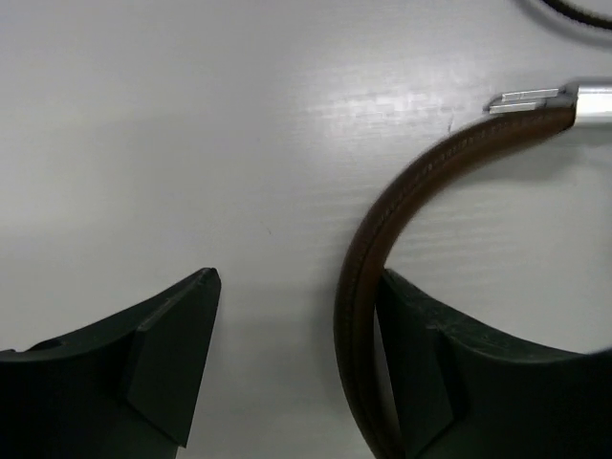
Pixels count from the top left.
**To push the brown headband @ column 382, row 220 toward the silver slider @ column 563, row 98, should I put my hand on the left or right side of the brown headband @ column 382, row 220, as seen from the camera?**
left

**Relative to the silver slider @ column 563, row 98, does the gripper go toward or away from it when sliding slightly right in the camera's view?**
toward

